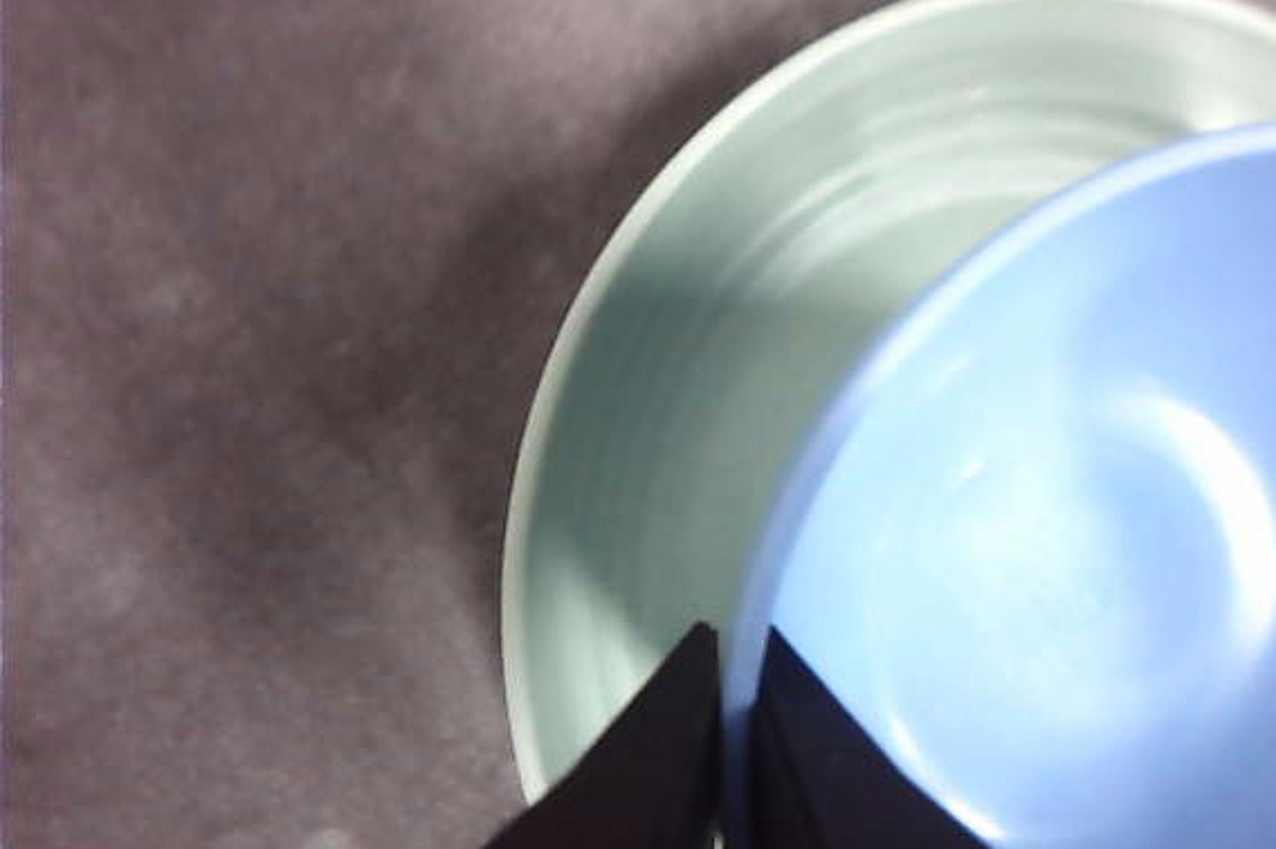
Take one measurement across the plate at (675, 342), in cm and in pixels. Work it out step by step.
Actual size: about 14.8 cm
Edges: (504, 548), (1225, 0)
Apparent size = sqrt((1225 - 504)^2 + (548 - 0)^2) = 906 px
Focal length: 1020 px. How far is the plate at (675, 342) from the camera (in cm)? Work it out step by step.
Depth = focal length * actual size / apparent size = 1020 * 14.8 / 906 = 16.7 cm
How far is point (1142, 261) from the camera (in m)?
0.137
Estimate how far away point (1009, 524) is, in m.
0.166
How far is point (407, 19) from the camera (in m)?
0.170
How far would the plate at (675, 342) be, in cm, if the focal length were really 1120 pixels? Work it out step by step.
Depth = focal length * actual size / apparent size = 1120 * 14.8 / 906 = 18.3 cm
